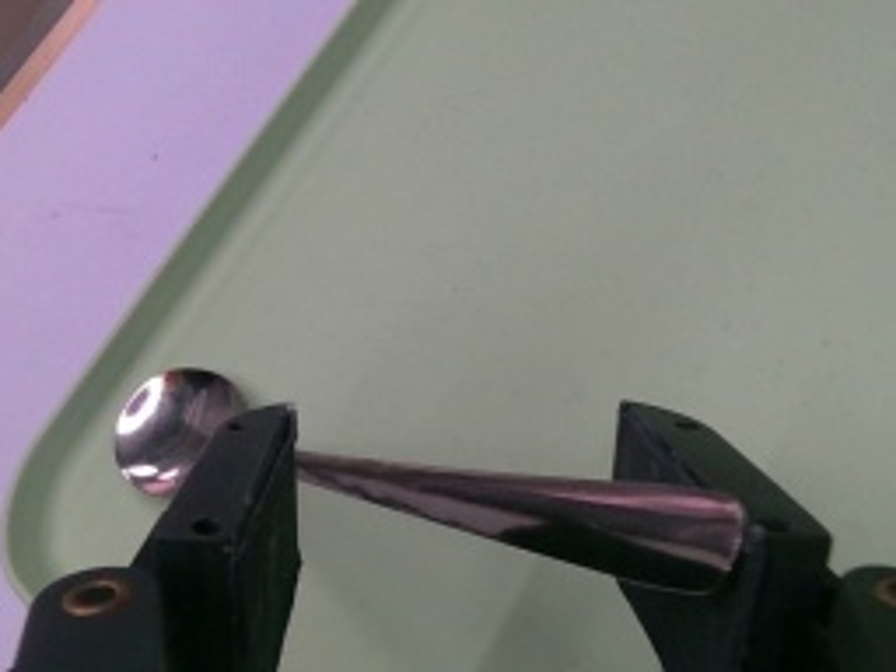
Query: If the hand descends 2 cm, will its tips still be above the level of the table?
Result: yep
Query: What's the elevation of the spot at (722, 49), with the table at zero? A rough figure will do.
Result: It's 0 cm up.
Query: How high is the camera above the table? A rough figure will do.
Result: The camera is at 14 cm.
